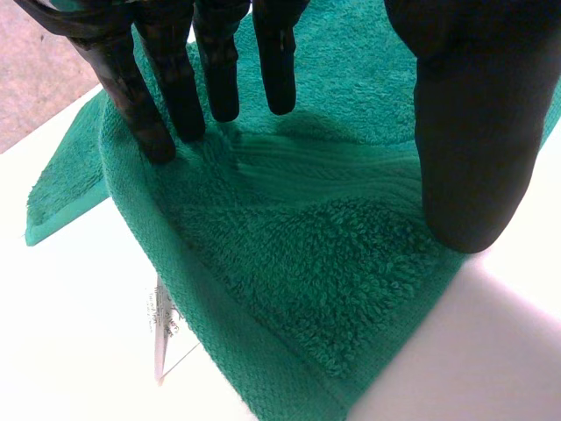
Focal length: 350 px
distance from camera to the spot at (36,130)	23.5 in
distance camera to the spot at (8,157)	21.0 in
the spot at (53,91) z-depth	23.2 in
